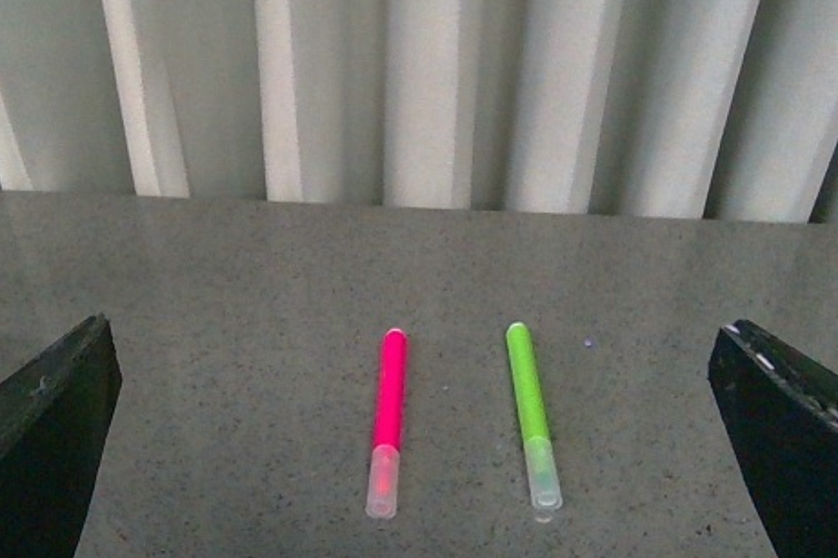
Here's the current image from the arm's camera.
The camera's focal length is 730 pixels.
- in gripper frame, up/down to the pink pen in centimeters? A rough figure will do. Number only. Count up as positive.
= -26
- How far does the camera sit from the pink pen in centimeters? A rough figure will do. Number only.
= 44
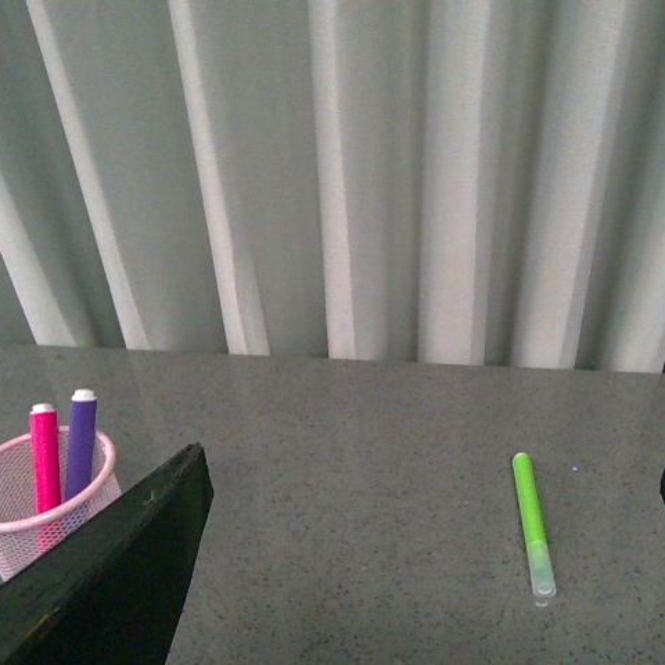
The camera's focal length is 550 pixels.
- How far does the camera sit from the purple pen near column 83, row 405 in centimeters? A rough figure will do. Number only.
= 36
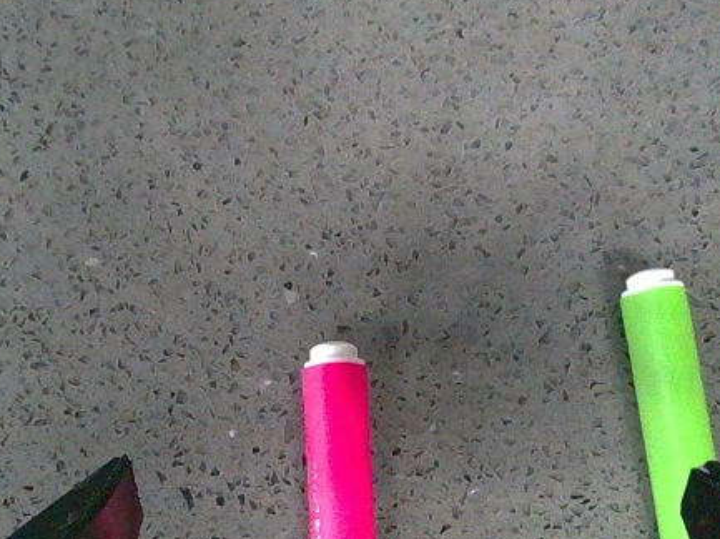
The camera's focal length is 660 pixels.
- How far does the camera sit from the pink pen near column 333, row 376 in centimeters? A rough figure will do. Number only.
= 15
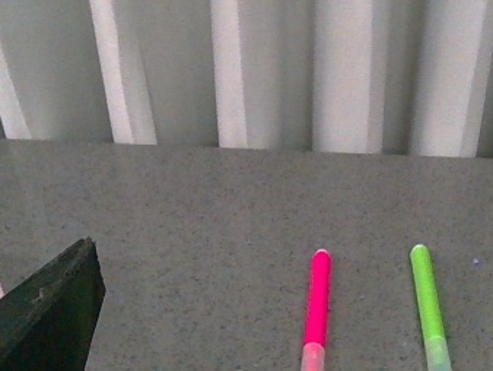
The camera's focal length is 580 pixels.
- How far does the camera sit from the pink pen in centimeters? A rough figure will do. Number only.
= 44
